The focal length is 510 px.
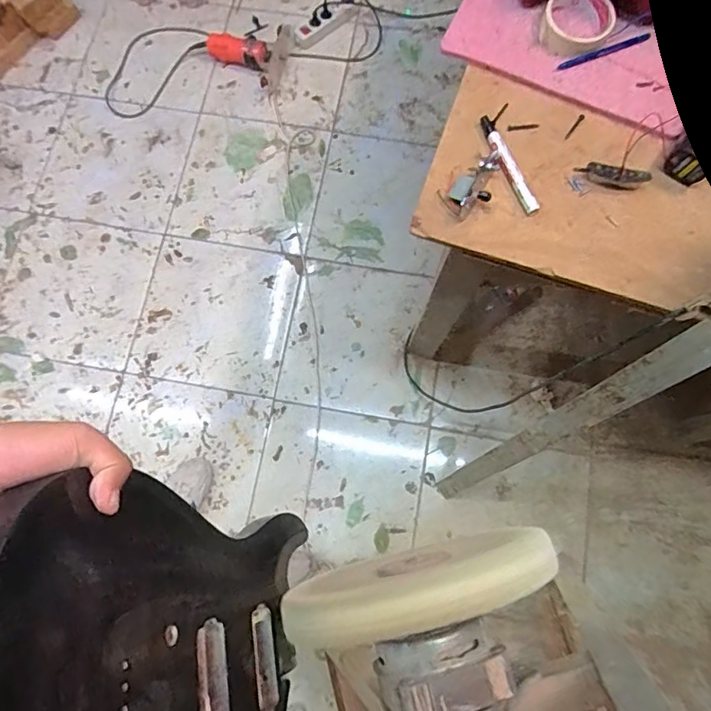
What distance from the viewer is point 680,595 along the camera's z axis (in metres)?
1.14

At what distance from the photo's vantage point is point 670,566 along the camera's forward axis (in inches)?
45.56

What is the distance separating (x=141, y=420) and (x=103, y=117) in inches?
35.05

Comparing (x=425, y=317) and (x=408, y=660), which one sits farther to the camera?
(x=425, y=317)

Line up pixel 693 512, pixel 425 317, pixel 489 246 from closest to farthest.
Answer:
pixel 489 246 < pixel 425 317 < pixel 693 512

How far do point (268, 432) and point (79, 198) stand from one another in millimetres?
850

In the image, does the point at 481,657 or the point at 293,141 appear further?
the point at 293,141

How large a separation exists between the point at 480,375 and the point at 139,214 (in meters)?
1.03

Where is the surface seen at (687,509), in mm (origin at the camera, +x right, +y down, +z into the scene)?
(783, 362, 1195)

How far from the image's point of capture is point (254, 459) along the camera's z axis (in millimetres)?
1252

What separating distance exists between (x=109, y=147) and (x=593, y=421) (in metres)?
1.44

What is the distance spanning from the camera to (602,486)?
3.979 ft

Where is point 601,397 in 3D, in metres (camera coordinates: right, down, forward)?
(0.331, 0.056, 0.683)

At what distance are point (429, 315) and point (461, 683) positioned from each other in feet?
2.21

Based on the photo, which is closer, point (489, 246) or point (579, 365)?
point (489, 246)

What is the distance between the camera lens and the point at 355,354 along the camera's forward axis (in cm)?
131.1

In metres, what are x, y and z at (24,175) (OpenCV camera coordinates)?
(-0.937, -0.508, 1.433)

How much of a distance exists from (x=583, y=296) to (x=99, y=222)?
130.4cm

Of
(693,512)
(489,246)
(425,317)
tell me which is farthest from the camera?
(693,512)

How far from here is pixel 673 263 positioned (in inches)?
23.77

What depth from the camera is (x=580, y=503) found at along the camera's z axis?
1.20 metres

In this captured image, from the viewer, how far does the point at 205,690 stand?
1.261ft

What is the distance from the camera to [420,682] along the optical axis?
437 millimetres
